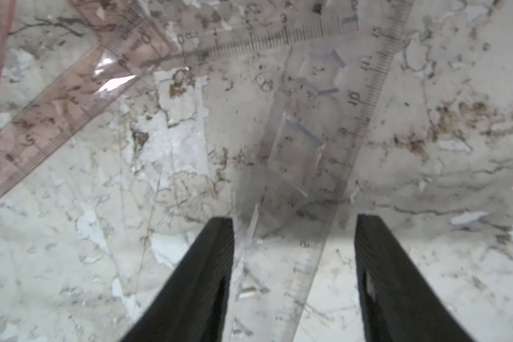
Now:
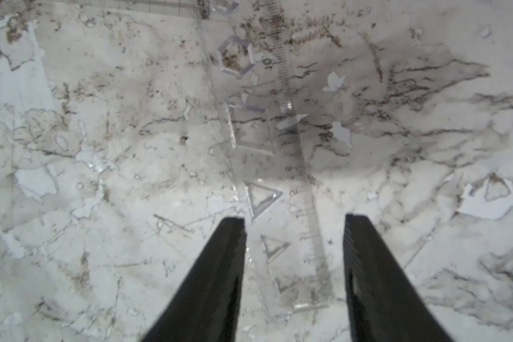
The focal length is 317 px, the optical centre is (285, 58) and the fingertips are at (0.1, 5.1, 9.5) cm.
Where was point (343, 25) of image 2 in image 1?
out of view
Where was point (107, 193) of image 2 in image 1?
[247, 272]
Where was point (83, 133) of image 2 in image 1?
[234, 204]
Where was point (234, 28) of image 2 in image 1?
[428, 111]
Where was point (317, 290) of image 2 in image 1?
out of view
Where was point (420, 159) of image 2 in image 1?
out of view
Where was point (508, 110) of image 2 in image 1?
out of view
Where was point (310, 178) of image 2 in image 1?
[474, 280]
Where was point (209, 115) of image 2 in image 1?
[378, 201]
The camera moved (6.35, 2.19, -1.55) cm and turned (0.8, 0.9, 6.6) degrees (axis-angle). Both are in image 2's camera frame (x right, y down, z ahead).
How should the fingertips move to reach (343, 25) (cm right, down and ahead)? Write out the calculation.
Same point in image 1: out of view, so can't triangulate
Depth by eye ≈ 11.7 cm
Right of the camera = (x − centre x) × depth ÷ focal length = (343 − 285) × 11.7 ÷ 317 = 2.1 cm
Down from the camera = (y − centre y) × depth ÷ focal length = (25 − 58) × 11.7 ÷ 317 = -1.2 cm
From the fingertips = (right, down, depth) − fingertips = (2.1, -1.2, 11.7) − (0.1, 5.1, 9.5) = (2.0, -6.3, 2.2) cm
Would the fingertips close on that exact spot? no
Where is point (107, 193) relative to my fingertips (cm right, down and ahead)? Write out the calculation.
Same point in image 1: (247, 272)
Lens distortion: small
Corrected for the turn = (247, 272) rotated by (-0.8, -0.9, -6.6) degrees = (267, 282)
Shift in x = 267 − 107 = 160 px
Pixels from centre = 267 − 285 = -18 px
Depth = (focal length × move right − pixels from centre × move ahead) ÷ shift = (317 × 6.35 − (-18) × (-1.55)) ÷ 160 = (2012.95 − 27.9) ÷ 160 = 1985.05 ÷ 160 = 12.4 cm
Right of the camera ≈ -7.0 cm
Down from the camera ≈ 5.0 cm
From the fingertips = (right, down, depth) − fingertips = (-7.0, 5.0, 12.4) − (0.1, 5.1, 9.5) = (-7.1, -0.1, 2.9) cm
Would the fingertips close on that exact spot? no
